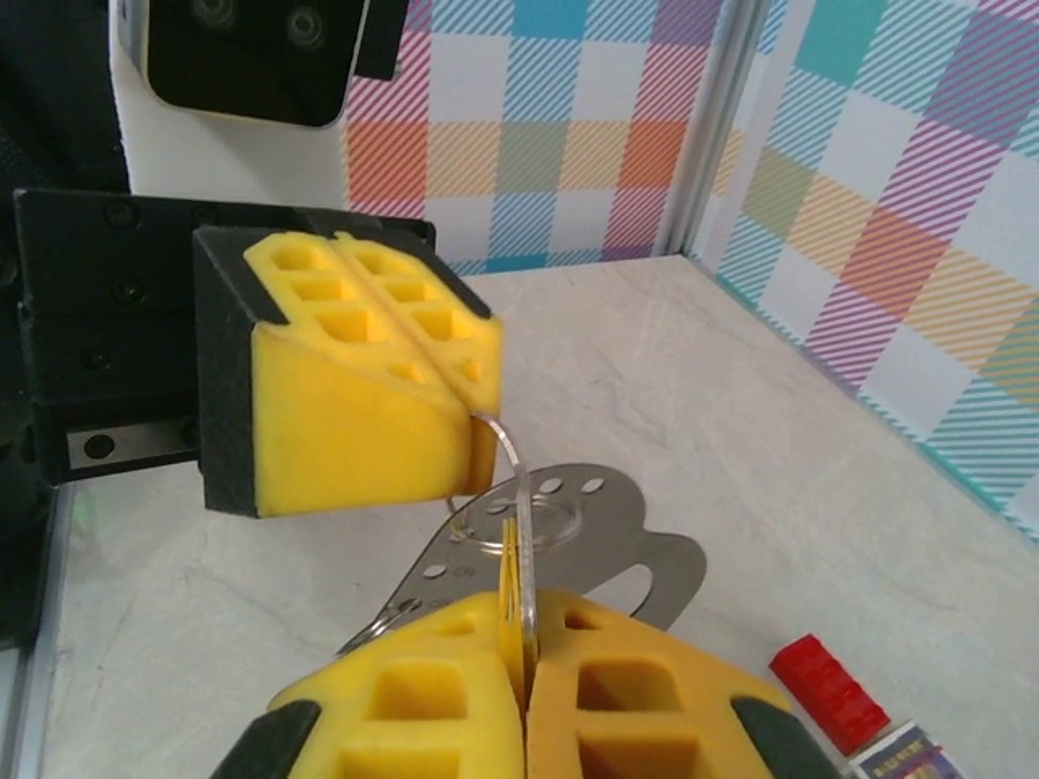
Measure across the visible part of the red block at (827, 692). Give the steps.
True size ≈ 3.4 cm
Opposite edges: (807, 710), (848, 675)
Size in pixels = √((848 − 807)² + (710 − 675)²) = 54 px
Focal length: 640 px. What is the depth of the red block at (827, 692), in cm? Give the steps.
Distance = focal length × true size / size in pixels = 640 × 3.4 / 54 = 40.3 cm
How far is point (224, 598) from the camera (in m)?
0.41
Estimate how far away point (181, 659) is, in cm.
37.4
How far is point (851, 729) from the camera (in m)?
0.37
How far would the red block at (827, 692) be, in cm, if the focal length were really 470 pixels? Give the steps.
Distance = focal length × true size / size in pixels = 470 × 3.4 / 54 = 29.6 cm
